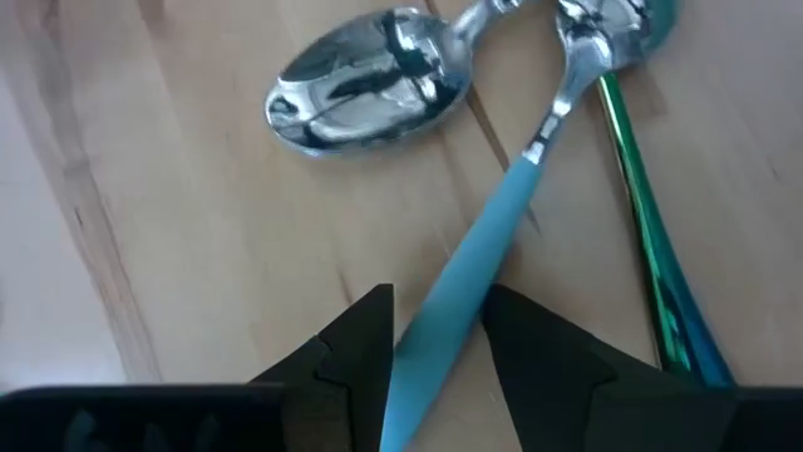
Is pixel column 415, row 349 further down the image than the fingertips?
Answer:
Yes.
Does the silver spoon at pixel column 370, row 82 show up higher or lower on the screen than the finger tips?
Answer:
Higher.
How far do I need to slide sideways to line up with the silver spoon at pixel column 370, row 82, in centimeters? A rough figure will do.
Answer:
Left: 2 centimeters.
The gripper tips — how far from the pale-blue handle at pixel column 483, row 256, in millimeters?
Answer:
Roughly 26 millimeters.
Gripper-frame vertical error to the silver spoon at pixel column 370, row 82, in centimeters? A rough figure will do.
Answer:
Up: 6 centimeters.
